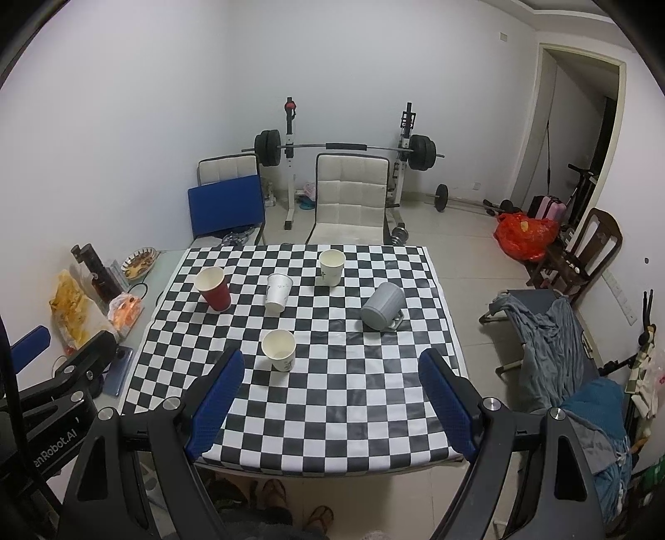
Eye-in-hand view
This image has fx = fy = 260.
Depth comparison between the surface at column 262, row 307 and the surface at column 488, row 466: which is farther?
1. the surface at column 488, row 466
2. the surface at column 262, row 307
2. the surface at column 262, row 307
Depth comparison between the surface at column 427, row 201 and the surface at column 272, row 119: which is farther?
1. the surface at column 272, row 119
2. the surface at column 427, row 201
2. the surface at column 427, row 201
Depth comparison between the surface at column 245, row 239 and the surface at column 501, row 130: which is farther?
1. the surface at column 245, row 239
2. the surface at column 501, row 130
2. the surface at column 501, row 130
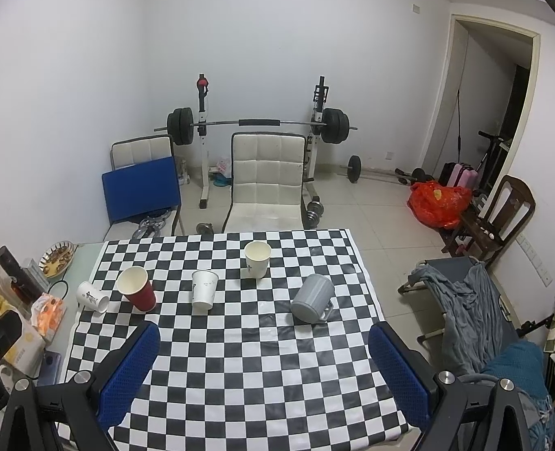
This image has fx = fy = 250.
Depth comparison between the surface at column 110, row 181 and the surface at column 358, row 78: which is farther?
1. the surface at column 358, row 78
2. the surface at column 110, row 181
1. the surface at column 358, row 78
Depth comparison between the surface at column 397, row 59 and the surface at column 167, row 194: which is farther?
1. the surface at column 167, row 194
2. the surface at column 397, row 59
2. the surface at column 397, row 59
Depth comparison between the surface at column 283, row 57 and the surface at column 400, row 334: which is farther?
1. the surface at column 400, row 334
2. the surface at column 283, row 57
2. the surface at column 283, row 57
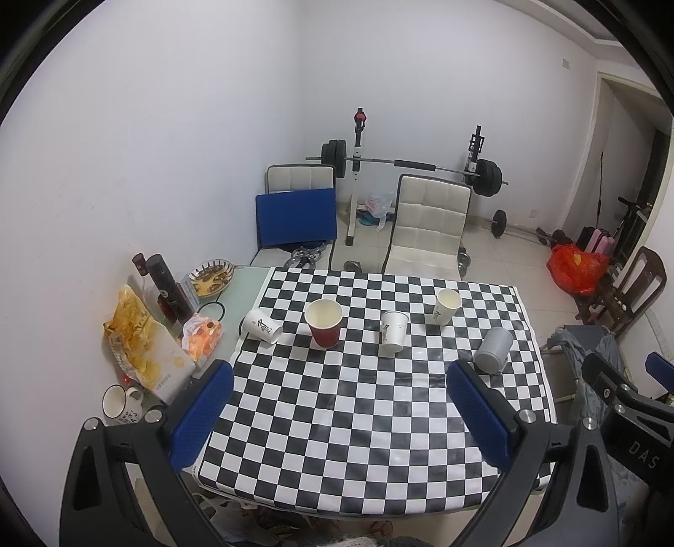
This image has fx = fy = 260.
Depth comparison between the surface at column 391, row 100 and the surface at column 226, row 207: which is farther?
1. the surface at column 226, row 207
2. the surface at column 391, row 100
2. the surface at column 391, row 100
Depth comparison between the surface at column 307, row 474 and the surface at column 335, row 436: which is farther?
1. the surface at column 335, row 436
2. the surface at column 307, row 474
1. the surface at column 335, row 436
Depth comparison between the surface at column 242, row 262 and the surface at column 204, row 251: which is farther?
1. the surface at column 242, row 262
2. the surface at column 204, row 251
1. the surface at column 242, row 262
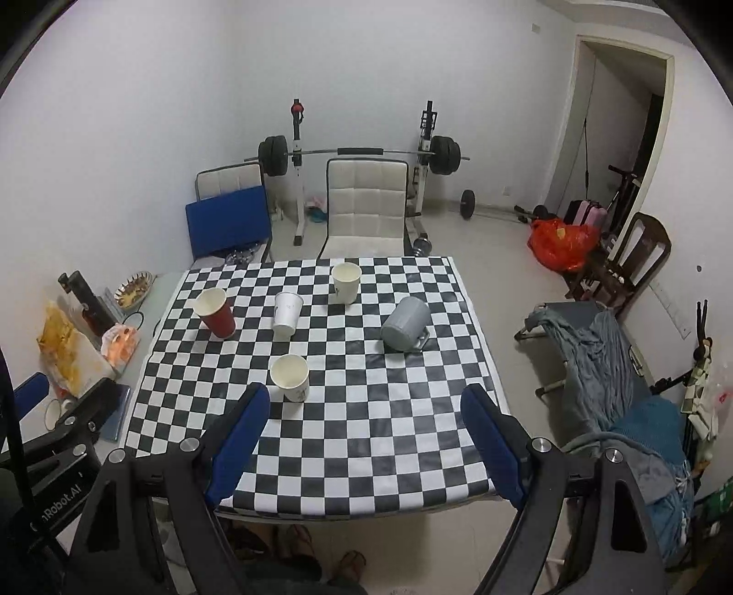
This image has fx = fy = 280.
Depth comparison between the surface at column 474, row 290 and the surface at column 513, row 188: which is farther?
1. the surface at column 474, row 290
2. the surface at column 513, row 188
2. the surface at column 513, row 188
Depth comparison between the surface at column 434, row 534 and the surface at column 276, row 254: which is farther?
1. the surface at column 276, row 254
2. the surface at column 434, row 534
1. the surface at column 276, row 254
